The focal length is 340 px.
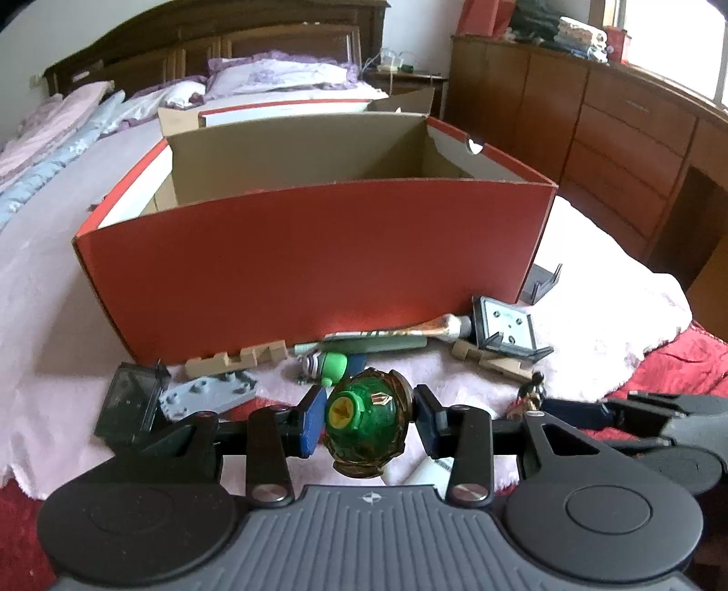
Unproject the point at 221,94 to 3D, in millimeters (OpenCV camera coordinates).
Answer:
(-714, -1038, 1266)

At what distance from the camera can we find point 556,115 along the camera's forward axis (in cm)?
115.4

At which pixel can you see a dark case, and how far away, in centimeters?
[131, 402], 18.9 centimeters

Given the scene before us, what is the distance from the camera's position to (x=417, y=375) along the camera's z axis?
0.247 metres

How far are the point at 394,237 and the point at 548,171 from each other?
147.3cm

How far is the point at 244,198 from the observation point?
16.7 cm

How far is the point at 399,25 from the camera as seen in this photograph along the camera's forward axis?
153.8 centimetres

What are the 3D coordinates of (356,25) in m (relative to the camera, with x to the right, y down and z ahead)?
(-0.085, -1.676, 1.467)

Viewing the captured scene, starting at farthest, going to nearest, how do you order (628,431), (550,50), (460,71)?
1. (460,71)
2. (550,50)
3. (628,431)

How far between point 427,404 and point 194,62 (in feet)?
6.823

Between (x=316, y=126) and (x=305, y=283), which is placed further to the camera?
(x=316, y=126)

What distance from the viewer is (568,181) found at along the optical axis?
1206mm

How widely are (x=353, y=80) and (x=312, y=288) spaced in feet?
5.744

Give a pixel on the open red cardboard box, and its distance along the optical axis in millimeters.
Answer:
(313, 255), 205 millimeters

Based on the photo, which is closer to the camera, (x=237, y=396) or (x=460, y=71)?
(x=237, y=396)

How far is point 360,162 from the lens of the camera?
40.9 centimetres

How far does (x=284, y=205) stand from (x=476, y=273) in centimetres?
15.4

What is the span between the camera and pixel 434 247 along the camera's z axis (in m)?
0.227

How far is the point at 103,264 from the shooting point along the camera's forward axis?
158mm
